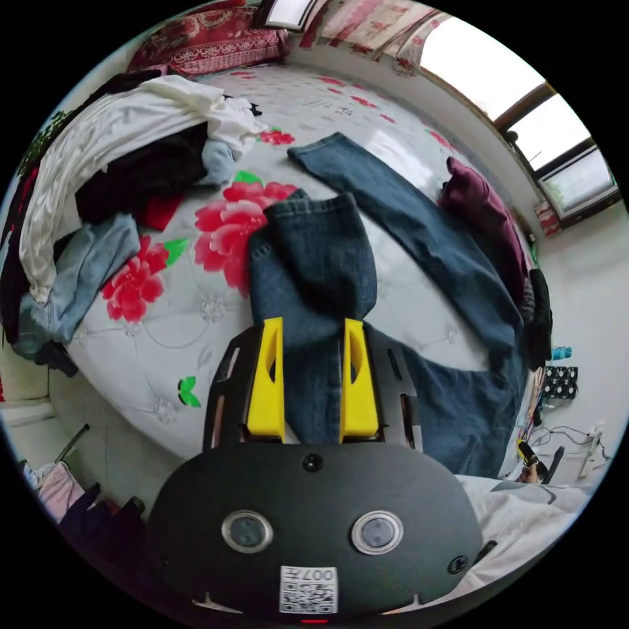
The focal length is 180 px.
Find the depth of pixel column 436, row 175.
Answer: 42.3 centimetres
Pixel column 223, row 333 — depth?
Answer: 19.6 centimetres
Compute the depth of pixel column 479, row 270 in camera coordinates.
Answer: 32.9 centimetres
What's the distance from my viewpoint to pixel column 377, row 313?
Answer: 25.1 centimetres
